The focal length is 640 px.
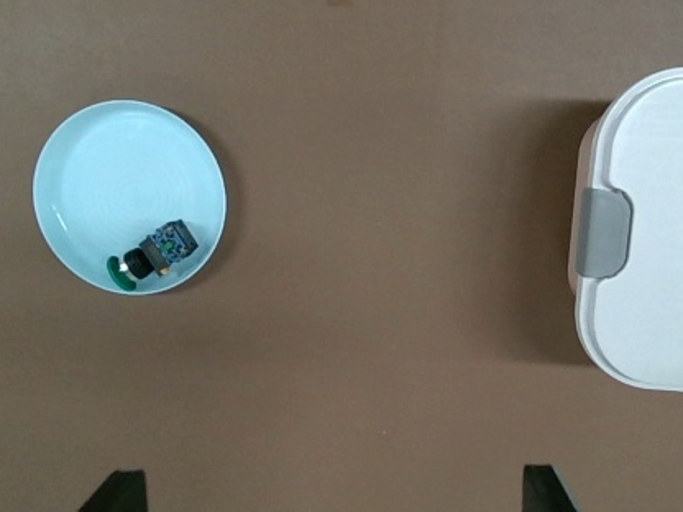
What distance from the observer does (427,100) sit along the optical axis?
58.5cm

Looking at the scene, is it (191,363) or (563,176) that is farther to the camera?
(191,363)

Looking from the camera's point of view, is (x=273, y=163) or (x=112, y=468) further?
(x=112, y=468)

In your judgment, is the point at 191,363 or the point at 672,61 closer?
the point at 672,61

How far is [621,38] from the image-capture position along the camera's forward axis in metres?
0.558

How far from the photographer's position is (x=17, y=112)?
2.042 feet

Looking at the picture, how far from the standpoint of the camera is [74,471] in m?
0.696

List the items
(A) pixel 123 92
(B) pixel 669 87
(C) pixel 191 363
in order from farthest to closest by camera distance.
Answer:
(C) pixel 191 363 → (A) pixel 123 92 → (B) pixel 669 87

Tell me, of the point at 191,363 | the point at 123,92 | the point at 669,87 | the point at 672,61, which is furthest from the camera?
the point at 191,363

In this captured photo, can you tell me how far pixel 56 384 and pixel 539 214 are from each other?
51.9cm

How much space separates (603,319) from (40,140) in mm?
535

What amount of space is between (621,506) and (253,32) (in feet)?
1.973

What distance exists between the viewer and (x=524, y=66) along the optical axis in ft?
1.873

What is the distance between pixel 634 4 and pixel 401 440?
0.476 meters

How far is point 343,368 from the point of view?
2.119 feet

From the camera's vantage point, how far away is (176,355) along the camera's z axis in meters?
0.659

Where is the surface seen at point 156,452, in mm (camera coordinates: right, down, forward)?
(-192, 205, 683)

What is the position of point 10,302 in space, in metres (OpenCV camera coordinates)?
(-0.334, 0.047, 0.663)

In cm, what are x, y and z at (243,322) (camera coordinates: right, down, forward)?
(-9.7, 6.6, 64.5)

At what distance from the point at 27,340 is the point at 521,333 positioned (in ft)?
1.643

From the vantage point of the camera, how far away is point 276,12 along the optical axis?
1.908ft

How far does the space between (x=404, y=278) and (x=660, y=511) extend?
1.200 ft

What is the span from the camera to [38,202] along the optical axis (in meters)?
0.621
